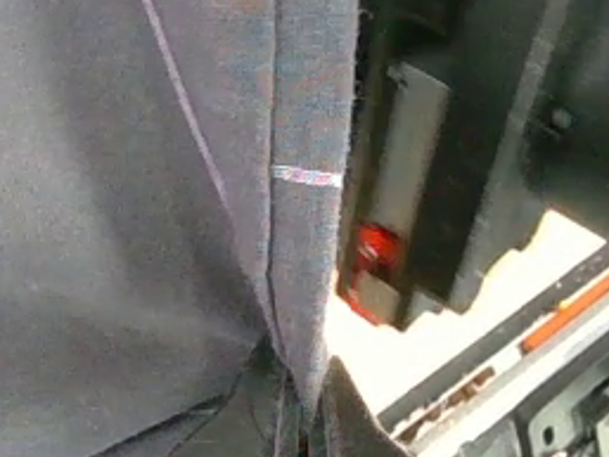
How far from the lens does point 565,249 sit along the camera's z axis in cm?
37.9

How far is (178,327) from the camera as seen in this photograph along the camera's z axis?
14.8 centimetres

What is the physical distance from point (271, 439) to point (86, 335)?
0.057 meters

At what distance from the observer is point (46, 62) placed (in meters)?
0.148

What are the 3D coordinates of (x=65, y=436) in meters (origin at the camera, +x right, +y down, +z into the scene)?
(-0.039, 0.034, 0.150)

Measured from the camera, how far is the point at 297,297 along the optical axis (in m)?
0.128

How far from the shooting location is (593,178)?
118mm

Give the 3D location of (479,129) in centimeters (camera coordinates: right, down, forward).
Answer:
(2.2, -1.2, 11.4)

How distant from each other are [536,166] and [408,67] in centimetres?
2.2

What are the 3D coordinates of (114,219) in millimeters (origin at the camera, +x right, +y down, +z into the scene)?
(-30, -1, 149)

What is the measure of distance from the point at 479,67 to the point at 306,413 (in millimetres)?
46

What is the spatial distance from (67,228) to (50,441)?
0.115 ft

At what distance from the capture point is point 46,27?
147mm

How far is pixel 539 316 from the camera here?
0.388 meters

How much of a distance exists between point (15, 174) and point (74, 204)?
10mm

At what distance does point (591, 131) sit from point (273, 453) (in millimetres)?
56

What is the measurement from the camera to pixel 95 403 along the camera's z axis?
14.9 cm

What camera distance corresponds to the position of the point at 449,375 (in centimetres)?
36.5
